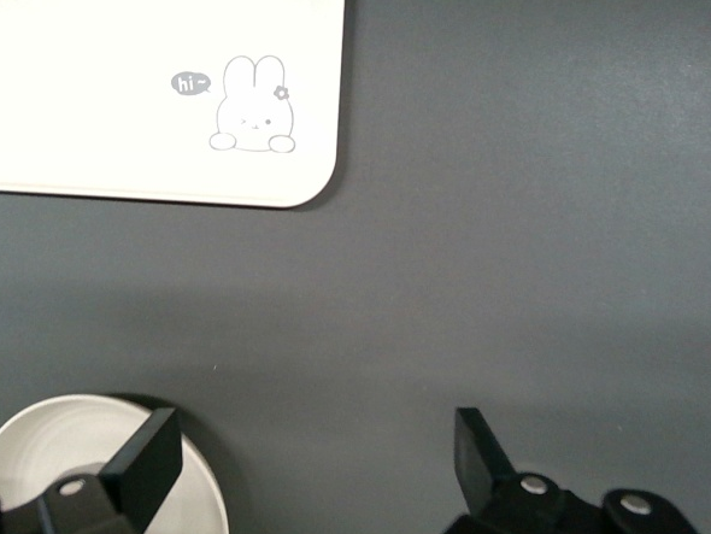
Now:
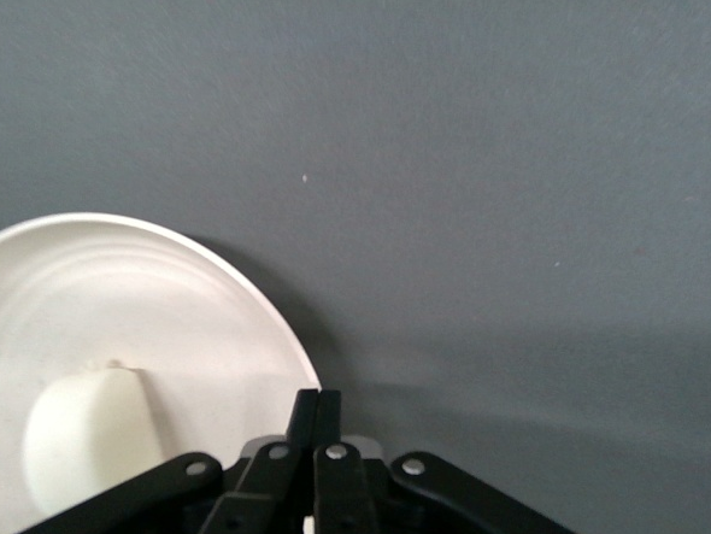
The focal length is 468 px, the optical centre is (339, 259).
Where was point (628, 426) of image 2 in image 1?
[400, 514]
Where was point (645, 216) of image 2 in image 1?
[402, 398]
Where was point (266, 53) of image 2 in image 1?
[188, 297]
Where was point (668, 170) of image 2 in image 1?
[413, 374]
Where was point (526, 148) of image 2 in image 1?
[336, 358]
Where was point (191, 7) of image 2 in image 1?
[143, 268]
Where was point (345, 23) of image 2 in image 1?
[232, 283]
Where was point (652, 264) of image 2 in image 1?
[408, 425]
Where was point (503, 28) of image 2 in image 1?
[320, 292]
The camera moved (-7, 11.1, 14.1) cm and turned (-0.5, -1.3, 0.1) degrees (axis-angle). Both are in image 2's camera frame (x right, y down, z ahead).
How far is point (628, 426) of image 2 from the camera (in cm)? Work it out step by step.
In image 1: (400, 514)
Lens distortion: small
Corrected for the turn = (400, 514) rotated by (0.5, 1.3, -0.1) degrees = (411, 509)
Parallax in x = 411 − 628 = -217 px
Pixels from centre = 411 − 339 = 72 px
Depth = (focal length × move right − pixels from centre × move ahead) / parallax = (468 × (-7) − 72 × 14.1) / (-217) = (-3276 − 1015.2) / (-217) = -4291.2 / (-217) = 19.8 cm
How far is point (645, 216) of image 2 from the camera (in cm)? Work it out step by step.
In image 1: (402, 398)
Lens distortion: small
Corrected for the turn = (402, 398) rotated by (0.5, 1.3, -0.1) degrees = (413, 394)
Parallax in x = 413 − 645 = -232 px
Pixels from centre = 413 − 339 = 74 px
Depth = (focal length × move right − pixels from centre × move ahead) / parallax = (468 × (-7) − 74 × 14.1) / (-232) = (-3276 − 1043.4) / (-232) = -4319.4 / (-232) = 18.6 cm
